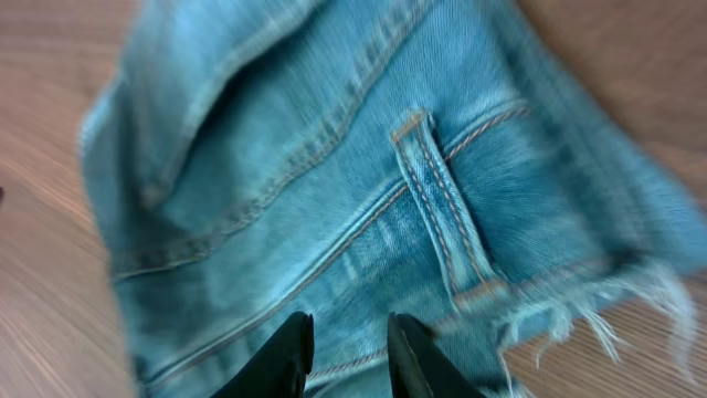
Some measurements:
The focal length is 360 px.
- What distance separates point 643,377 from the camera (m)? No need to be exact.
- approx. 0.12 m
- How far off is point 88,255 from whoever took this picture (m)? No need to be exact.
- approx. 0.27 m
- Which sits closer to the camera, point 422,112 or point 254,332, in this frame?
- point 422,112
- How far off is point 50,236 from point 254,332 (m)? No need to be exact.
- approx. 0.23 m
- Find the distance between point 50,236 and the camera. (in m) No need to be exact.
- approx. 0.30 m
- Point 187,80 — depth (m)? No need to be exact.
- approx. 0.22 m
